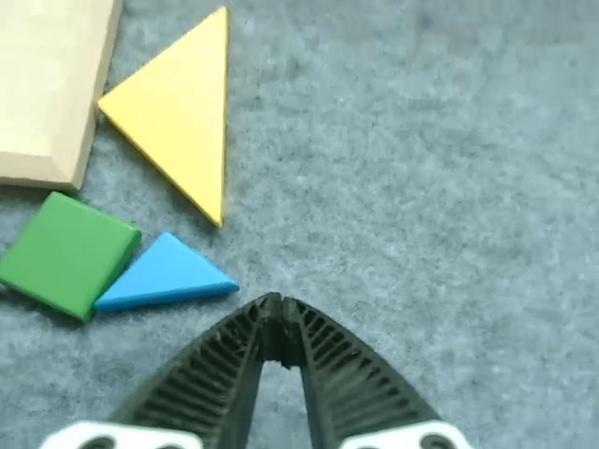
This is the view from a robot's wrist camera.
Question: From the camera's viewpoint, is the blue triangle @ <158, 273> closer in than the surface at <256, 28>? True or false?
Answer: true

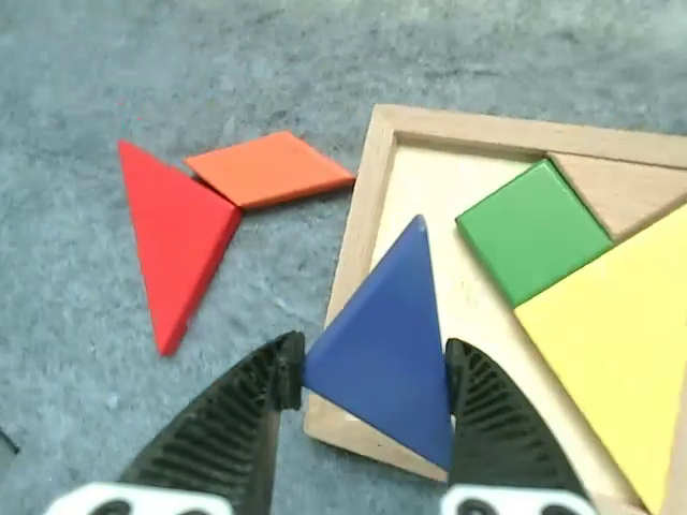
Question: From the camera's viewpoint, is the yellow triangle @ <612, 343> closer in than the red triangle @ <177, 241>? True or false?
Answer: true

